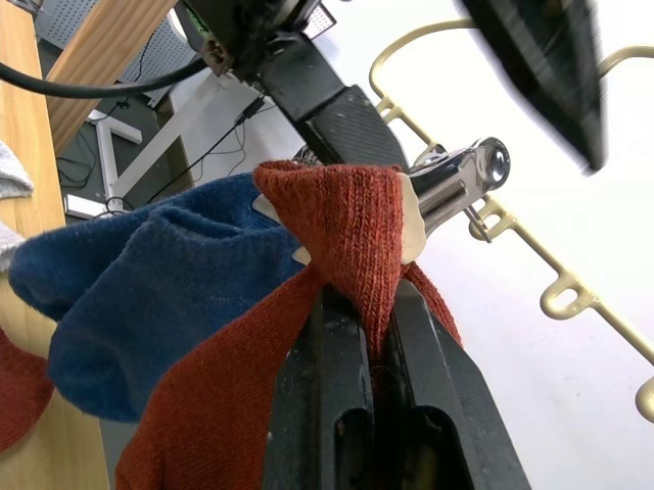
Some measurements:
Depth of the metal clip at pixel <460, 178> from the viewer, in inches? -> around 4.3 inches
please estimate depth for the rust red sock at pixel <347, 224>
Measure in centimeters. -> around 7.5 centimeters
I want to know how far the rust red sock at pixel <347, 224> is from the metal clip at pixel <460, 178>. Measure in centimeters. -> around 5.1 centimeters
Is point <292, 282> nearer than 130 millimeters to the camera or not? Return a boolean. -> true
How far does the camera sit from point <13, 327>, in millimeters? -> around 239 millimeters
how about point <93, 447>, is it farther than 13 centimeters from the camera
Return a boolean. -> true
